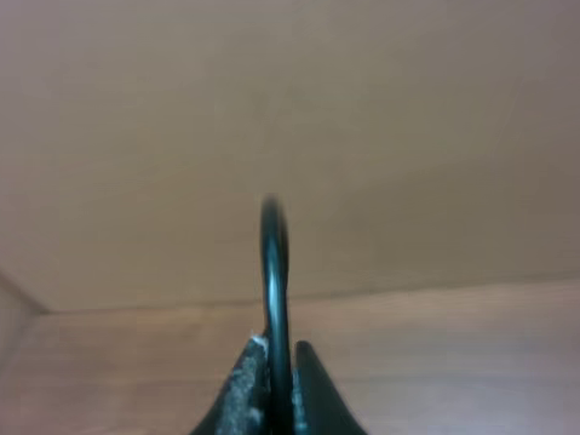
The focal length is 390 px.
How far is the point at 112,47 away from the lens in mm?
474

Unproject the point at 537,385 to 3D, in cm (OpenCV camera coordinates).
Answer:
(34.6, 23.6, 54.8)

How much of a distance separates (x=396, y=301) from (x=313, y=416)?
2.263ft

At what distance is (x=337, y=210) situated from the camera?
61.6 cm

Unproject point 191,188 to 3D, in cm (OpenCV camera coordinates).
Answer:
(-15.6, -4.6, 62.4)

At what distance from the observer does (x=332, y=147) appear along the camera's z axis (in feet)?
1.761

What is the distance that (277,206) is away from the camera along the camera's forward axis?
0.610 meters

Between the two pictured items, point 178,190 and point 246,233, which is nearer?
point 178,190

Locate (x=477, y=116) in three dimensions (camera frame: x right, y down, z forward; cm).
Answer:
(23.0, -12.3, 47.8)

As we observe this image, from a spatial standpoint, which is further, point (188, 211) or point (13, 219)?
point (13, 219)

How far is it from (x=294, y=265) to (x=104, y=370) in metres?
0.474

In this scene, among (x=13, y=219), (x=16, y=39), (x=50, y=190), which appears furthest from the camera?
(x=13, y=219)

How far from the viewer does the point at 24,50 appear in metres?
0.492

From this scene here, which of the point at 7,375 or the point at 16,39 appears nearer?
the point at 16,39

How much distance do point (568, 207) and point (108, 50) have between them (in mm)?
653

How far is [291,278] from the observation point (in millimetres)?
754

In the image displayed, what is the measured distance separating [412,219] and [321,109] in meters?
0.233

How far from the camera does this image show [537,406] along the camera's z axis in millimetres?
532

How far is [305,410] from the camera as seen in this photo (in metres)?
0.064

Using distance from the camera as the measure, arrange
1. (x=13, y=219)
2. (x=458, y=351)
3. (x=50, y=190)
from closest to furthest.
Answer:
1. (x=458, y=351)
2. (x=50, y=190)
3. (x=13, y=219)

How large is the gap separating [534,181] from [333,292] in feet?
1.291

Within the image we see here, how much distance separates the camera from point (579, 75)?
42.7 centimetres

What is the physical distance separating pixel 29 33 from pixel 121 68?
0.115 m
